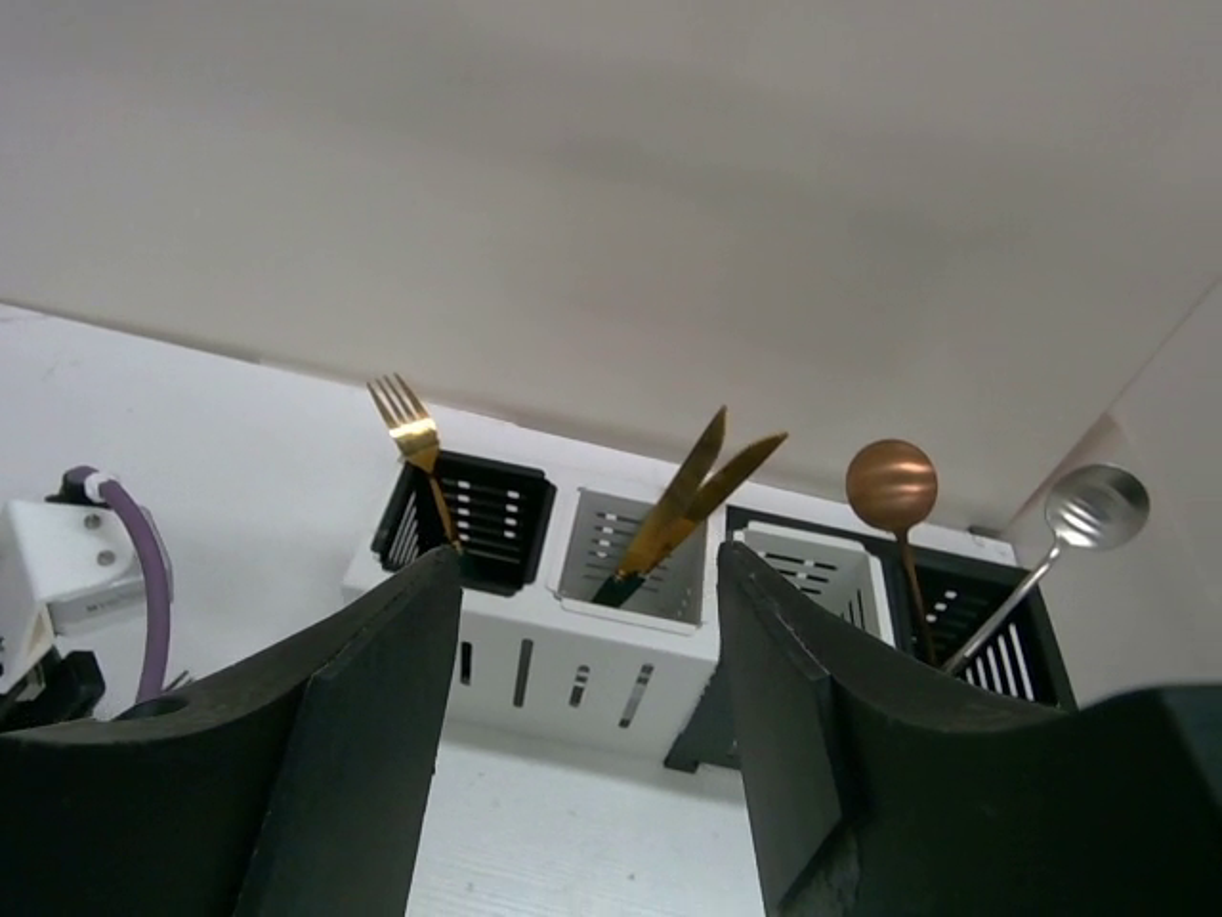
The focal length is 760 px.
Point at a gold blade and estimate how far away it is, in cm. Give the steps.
Position in the image: (680, 491)
Edge pixels: (626, 573), (724, 426)
Apparent size = √((724 - 626)² + (573 - 426)²) = 177 px
Real size ≈ 10.0 cm
Distance = focal length × real size / apparent size = 760 × 10.0 / 177 = 42.9 cm
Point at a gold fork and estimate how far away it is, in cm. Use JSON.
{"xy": [409, 421], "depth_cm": 41.2}
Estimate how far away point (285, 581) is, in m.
0.501
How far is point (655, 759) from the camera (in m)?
0.451
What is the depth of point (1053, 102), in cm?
41.9
